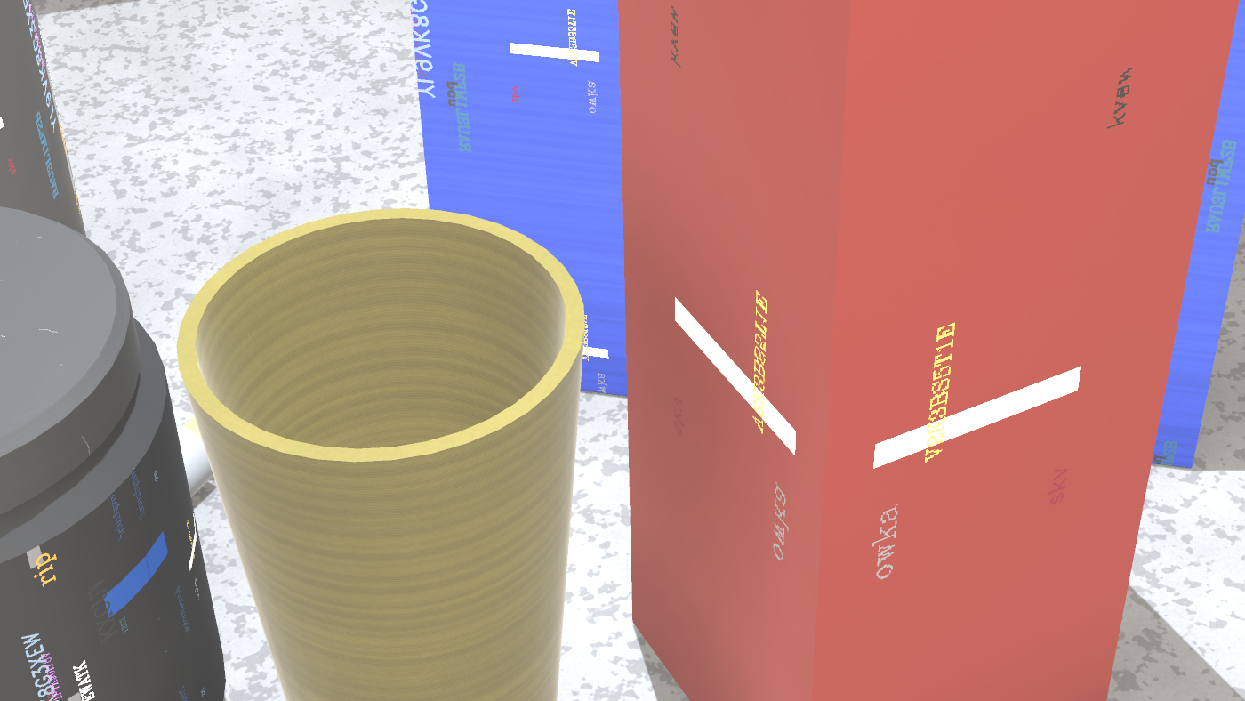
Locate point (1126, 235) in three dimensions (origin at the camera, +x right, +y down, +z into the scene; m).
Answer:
(0.081, -0.018, 0.333)

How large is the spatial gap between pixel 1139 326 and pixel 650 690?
0.441 feet

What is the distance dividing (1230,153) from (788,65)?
15.8 centimetres

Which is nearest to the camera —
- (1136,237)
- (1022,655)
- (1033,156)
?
(1033,156)

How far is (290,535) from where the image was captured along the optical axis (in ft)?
1.089

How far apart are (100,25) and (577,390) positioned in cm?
35.3

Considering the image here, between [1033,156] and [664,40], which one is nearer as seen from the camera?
[1033,156]

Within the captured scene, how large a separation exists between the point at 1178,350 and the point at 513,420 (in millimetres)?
192

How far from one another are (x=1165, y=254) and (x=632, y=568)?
13.8 cm

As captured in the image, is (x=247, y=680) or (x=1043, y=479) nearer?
(x=1043, y=479)

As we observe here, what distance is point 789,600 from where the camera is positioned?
1.181 feet

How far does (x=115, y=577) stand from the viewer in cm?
36.2

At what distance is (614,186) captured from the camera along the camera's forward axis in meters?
0.460

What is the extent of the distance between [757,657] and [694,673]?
36 mm

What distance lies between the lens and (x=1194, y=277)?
442 millimetres

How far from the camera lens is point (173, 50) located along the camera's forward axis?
62.9cm

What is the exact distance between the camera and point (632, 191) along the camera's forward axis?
36.7 centimetres

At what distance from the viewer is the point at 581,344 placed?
1.103 ft

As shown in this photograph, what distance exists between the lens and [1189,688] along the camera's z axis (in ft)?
1.391

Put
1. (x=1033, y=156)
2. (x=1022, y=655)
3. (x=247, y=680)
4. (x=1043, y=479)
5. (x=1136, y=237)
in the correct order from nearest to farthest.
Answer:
(x=1033, y=156), (x=1136, y=237), (x=1043, y=479), (x=1022, y=655), (x=247, y=680)

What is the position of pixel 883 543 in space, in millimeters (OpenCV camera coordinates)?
(44, 32, 349)

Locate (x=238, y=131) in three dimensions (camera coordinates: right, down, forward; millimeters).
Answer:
(-109, -63, 593)
